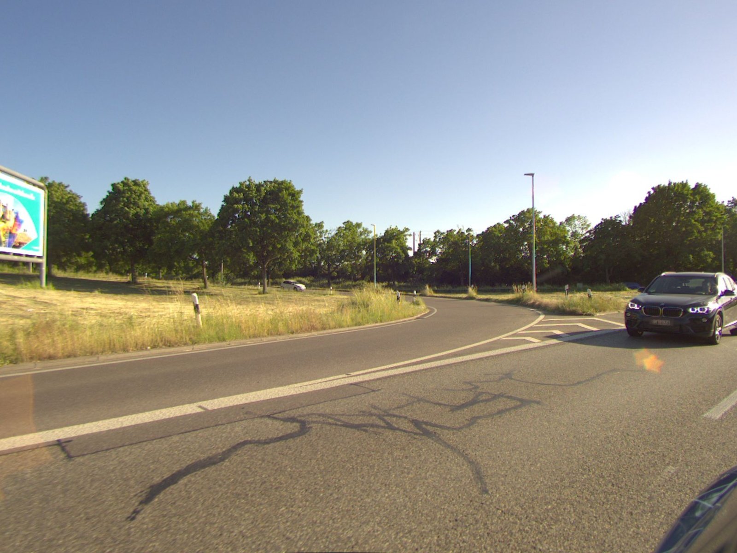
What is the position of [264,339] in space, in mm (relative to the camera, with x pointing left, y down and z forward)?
(2557, 1497, 11101)

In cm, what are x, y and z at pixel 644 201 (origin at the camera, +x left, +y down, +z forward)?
(-4665, -1234, 8067)

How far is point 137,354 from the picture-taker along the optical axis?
8.62 m

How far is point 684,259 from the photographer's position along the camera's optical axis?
267 ft

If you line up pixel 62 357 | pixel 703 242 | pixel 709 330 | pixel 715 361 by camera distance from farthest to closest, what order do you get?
pixel 703 242
pixel 709 330
pixel 715 361
pixel 62 357

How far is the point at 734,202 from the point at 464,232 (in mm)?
47563

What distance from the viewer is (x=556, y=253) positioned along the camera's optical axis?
242 feet

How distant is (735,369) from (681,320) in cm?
344

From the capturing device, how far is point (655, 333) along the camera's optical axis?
465 inches

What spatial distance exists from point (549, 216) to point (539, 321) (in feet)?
224

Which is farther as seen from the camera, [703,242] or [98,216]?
[703,242]

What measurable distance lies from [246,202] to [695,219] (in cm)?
6604

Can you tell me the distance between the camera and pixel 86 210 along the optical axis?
6406 cm

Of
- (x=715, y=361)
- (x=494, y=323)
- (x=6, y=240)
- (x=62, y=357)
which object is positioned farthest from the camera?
(x=6, y=240)

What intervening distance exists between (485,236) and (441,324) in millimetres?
64787

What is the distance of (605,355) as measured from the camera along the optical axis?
850cm

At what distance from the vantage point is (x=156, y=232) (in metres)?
56.8

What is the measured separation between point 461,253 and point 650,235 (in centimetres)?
3231

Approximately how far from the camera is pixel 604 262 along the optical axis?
82.7 meters

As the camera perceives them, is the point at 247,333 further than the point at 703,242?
No

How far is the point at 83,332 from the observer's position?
851 cm

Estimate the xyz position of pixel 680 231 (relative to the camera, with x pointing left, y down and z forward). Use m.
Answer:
(-47.10, -6.66, 72.33)

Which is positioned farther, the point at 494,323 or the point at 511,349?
the point at 494,323
